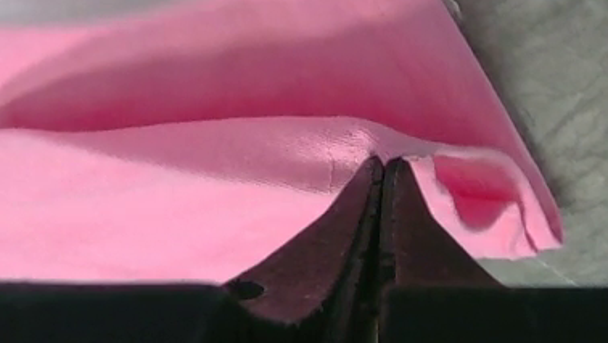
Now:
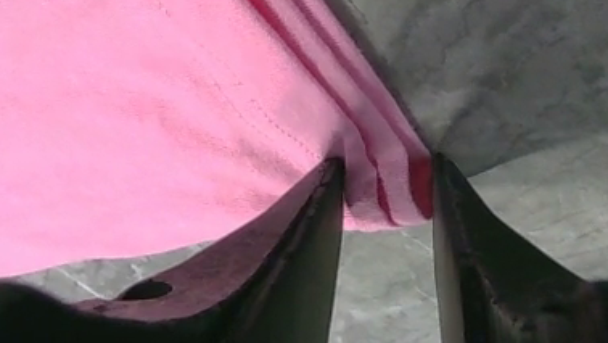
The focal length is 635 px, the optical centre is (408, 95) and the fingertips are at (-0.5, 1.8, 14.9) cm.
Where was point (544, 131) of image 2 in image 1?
out of view
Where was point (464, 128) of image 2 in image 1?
[582, 182]
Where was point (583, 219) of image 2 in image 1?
out of view
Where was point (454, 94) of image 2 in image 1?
[580, 162]
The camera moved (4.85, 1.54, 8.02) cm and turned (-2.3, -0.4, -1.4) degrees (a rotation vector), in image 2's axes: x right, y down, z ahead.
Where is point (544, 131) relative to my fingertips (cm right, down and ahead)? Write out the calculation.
Match in image 1: out of view, so can't triangulate
Depth by eye ≈ 13.4 cm
Right of the camera = (x - centre x) × depth / focal length = (544 - 408) × 13.4 / 635 = 2.9 cm
Down from the camera = (y - centre y) × depth / focal length = (131 - 95) × 13.4 / 635 = 0.8 cm
From the fingertips = (right, down, depth) - fingertips = (2.9, 0.8, 13.4) - (-0.5, 1.8, 14.9) = (3.4, -1.0, -1.5) cm
If I closed now, would that point be between the fingertips? no
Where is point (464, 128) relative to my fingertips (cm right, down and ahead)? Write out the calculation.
Match in image 1: (582, 182)
Lens distortion: small
Without the rotation = (582, 182) rotated by (2.3, 0.4, 1.4) degrees = (584, 161)
Parallax in x = 584 - 464 = 120 px
Pixels from centre = 584 - 408 = 176 px
Depth = (focal length × move right - pixels from centre × move ahead) / parallax = (635 × 4.85 - 176 × 8.02) / 120 = (3079.75 - 1411.52) / 120 = 1668.23 / 120 = 13.9 cm
Right of the camera = (x - centre x) × depth / focal length = (464 - 408) × 13.9 / 635 = 1.2 cm
Down from the camera = (y - centre y) × depth / focal length = (128 - 95) × 13.9 / 635 = 0.7 cm
From the fingertips = (right, down, depth) - fingertips = (1.2, 0.7, 13.9) - (-0.5, 1.8, 14.9) = (1.7, -1.1, -1.0) cm
If I closed now, would that point be between the fingertips? maybe
